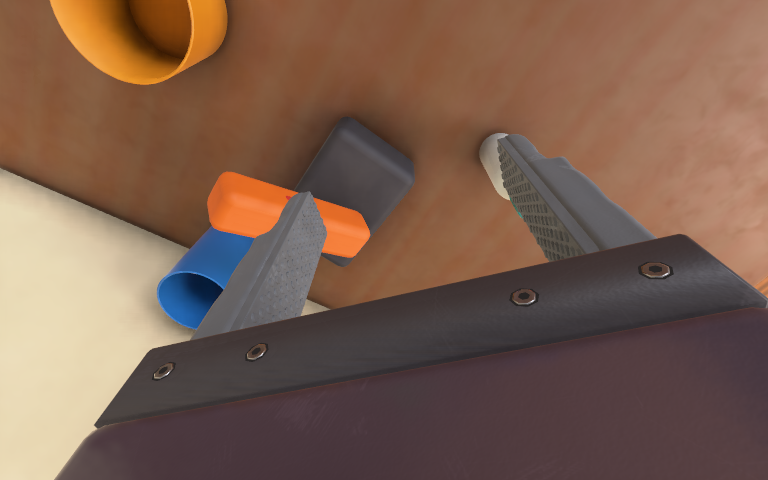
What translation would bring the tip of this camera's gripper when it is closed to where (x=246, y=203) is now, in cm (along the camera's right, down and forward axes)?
(-10.3, -0.1, 8.2)

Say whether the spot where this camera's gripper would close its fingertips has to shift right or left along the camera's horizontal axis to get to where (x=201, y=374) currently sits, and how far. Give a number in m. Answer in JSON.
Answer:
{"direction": "left", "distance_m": 0.045}

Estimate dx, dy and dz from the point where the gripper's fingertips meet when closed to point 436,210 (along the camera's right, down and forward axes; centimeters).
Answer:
(4.8, -0.9, 25.5)

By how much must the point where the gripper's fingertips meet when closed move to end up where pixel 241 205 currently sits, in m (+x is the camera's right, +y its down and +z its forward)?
(-0.106, 0.001, 0.081)

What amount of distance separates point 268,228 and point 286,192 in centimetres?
3.3

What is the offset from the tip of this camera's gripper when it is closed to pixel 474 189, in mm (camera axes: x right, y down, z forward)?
(87, -31, 240)

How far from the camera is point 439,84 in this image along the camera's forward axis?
0.372 m

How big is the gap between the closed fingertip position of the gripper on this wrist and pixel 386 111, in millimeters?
227

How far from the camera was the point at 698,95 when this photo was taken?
0.368 meters

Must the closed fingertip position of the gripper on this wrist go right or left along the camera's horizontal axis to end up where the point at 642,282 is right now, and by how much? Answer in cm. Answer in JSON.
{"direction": "right", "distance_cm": 3.0}

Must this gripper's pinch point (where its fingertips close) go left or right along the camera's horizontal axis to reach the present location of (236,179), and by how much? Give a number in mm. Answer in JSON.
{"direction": "left", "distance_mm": 113}

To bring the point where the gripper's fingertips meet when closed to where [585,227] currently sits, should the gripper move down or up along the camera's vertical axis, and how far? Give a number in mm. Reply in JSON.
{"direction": "down", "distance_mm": 21}

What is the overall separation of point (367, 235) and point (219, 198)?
124 millimetres

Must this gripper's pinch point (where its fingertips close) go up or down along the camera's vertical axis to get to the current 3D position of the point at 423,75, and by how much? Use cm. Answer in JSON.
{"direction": "up", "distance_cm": 13.0}

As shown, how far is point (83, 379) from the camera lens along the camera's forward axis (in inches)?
12.39

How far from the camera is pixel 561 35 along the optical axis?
0.348 metres

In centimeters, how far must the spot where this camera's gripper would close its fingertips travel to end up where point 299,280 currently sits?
6.8

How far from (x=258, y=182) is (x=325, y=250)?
0.078 metres

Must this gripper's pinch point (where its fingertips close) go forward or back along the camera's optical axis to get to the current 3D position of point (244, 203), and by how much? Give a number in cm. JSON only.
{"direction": "forward", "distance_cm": 8.1}

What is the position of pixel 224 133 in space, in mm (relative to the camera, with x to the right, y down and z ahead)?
(-163, -109, 404)
